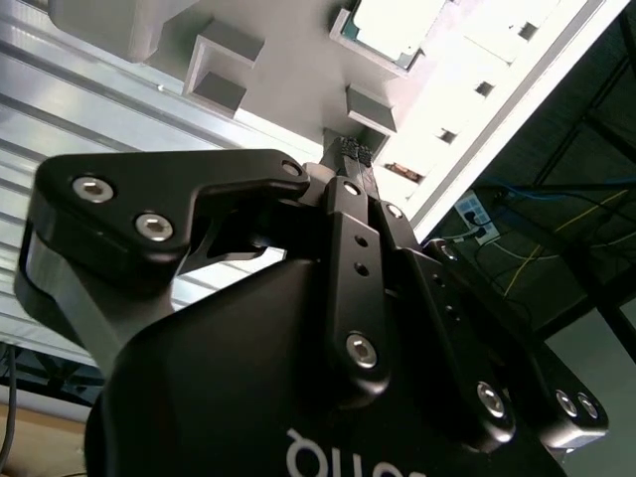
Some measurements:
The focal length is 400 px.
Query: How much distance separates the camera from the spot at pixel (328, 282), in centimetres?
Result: It's about 9 centimetres away.
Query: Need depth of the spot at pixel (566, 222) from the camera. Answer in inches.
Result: About 51 inches from the camera.
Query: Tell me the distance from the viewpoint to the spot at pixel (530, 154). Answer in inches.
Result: 46 inches from the camera.
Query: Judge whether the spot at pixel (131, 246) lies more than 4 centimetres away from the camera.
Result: yes
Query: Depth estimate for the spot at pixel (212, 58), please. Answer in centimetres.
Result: Looks like 25 centimetres.
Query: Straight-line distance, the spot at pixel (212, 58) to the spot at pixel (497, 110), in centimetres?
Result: Somewhere around 20 centimetres.
